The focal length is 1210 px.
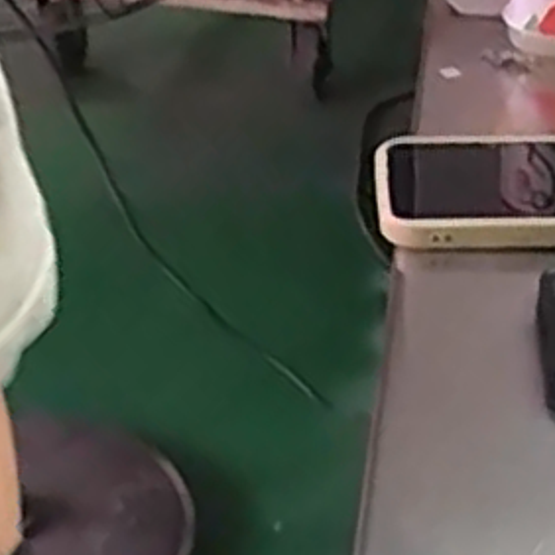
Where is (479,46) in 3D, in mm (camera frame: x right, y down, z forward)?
(112, -129, 665)

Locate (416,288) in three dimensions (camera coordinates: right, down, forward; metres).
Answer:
(0.054, 0.004, 0.471)

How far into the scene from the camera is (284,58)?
86.75 inches

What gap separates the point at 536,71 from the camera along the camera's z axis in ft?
2.080

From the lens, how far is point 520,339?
462mm

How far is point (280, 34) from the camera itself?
220.1 centimetres

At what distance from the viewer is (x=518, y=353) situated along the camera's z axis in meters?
0.462

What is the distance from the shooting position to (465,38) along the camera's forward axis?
2.221ft

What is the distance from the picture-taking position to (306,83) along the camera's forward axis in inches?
85.83

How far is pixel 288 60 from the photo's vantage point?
2.200 meters

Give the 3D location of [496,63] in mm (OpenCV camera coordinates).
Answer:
(119, -116, 650)

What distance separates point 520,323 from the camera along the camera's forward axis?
18.39 inches

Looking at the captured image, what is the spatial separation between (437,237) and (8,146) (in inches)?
9.19
